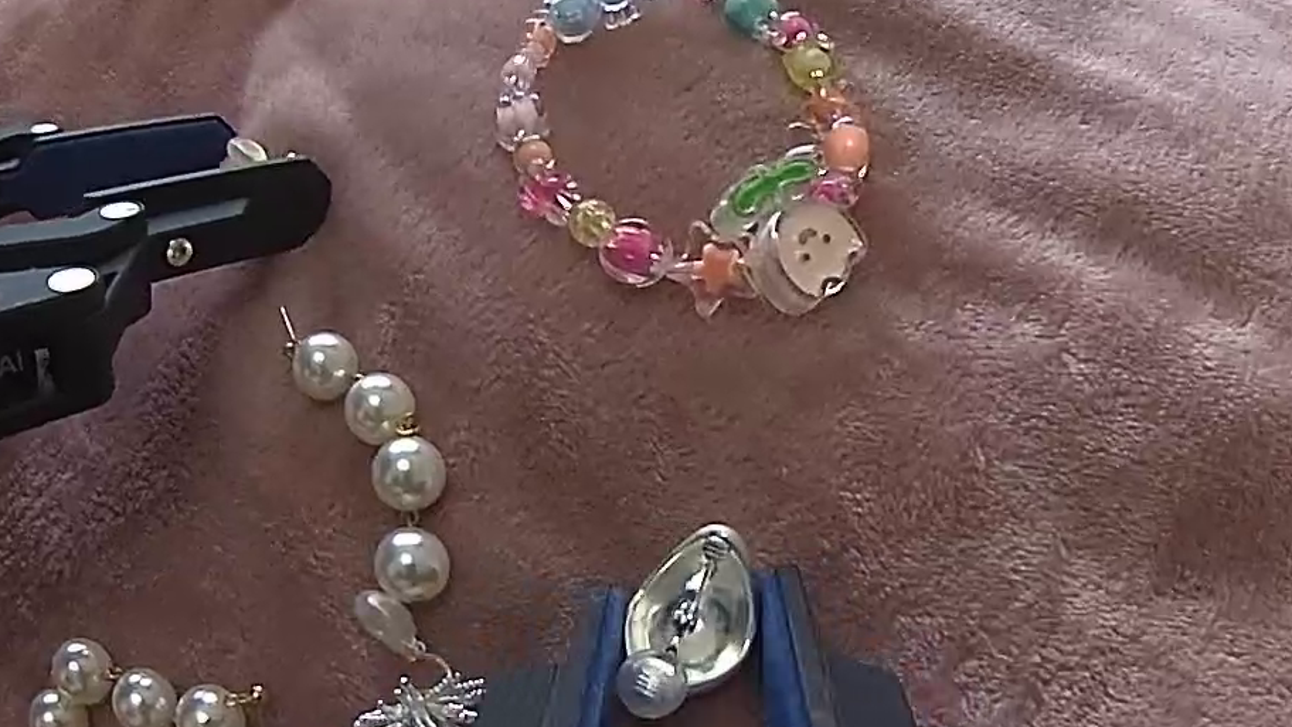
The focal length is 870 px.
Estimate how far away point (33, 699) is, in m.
0.115
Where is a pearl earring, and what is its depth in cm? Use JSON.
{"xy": [424, 719], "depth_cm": 11.5}
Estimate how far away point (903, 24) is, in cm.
16.6
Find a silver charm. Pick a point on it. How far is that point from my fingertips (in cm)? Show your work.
Where the fingertips would meet: at (701, 619), depth ≈ 12.9 cm
Silver charm: at (692, 622), depth ≈ 11.7 cm
Forward = object depth - fingertip depth = 11.7 - 12.9 = -1.2 cm
Right of the fingertips ≈ -0.1 cm
Down from the fingertips ≈ -0.3 cm
Total distance = sqrt(forward^2 + right^2 + down^2) = sqrt((-1.2)^2 + (-0.1)^2 + (-0.3)^2) = 1.2 cm
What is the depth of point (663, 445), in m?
0.132
